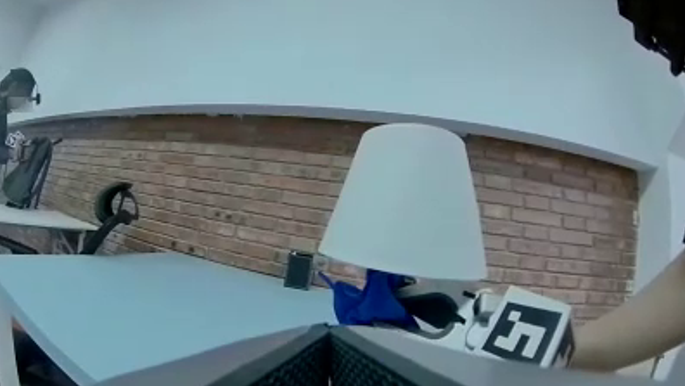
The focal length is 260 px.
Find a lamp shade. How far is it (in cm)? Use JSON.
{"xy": [407, 208], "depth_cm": 26.8}
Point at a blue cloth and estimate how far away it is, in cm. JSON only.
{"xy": [369, 303], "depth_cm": 27.0}
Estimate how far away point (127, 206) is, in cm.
100.1
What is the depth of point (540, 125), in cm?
80.3
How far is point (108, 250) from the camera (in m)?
1.235
